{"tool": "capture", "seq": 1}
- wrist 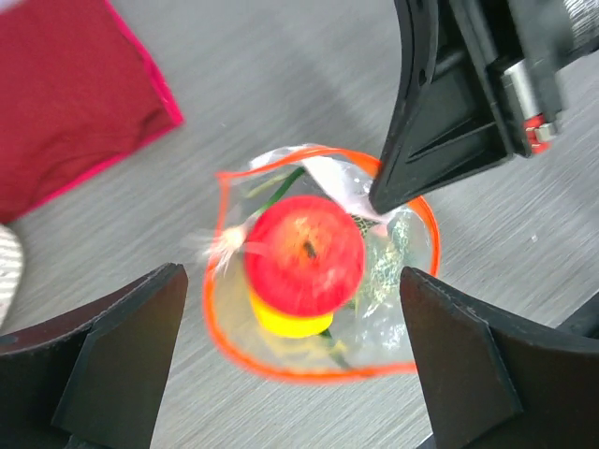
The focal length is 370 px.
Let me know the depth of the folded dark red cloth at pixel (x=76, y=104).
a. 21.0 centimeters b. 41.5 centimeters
b
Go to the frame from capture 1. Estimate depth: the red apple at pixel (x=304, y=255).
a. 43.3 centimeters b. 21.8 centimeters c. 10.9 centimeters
b
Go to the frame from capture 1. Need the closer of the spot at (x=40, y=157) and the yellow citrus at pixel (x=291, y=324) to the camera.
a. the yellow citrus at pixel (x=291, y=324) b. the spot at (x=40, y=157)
a
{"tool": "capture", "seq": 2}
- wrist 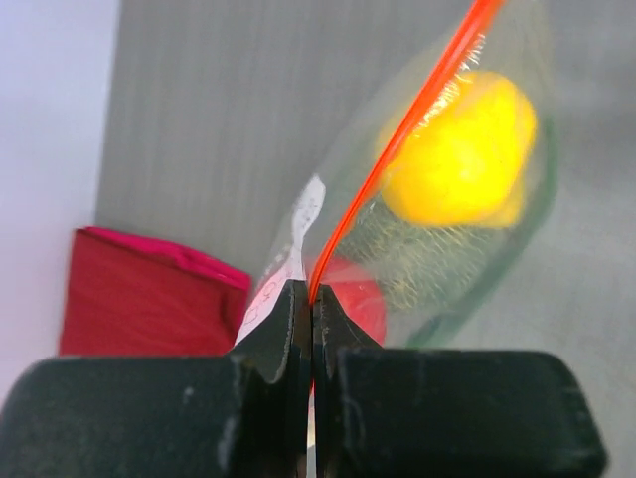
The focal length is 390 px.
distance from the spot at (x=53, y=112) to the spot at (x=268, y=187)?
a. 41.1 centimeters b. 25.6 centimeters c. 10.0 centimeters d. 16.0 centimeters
b
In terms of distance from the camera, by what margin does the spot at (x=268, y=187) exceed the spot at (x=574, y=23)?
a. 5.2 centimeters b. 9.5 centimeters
b
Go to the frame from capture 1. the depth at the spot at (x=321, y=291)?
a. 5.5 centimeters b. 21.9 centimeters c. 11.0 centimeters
b
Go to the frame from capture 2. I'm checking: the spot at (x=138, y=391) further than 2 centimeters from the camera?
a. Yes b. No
a
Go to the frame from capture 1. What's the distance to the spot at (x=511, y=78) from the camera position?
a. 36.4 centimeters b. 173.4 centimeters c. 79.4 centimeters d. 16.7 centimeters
d
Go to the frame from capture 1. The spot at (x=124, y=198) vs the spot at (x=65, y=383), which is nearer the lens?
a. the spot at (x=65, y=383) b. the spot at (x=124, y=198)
a
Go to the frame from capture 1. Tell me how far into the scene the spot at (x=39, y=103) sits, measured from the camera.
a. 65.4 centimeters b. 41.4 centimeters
b
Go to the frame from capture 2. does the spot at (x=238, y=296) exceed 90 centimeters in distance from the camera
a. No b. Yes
a
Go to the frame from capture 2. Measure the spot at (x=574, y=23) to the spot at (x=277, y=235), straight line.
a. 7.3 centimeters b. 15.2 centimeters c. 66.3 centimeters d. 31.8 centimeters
d
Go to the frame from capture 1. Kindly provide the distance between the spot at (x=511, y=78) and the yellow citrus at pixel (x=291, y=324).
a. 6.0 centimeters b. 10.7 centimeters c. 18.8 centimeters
c
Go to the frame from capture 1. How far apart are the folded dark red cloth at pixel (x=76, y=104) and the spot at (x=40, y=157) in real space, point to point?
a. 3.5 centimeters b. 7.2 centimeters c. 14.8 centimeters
b
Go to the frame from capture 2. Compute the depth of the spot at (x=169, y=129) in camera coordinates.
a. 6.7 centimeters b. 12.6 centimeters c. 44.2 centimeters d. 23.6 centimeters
c
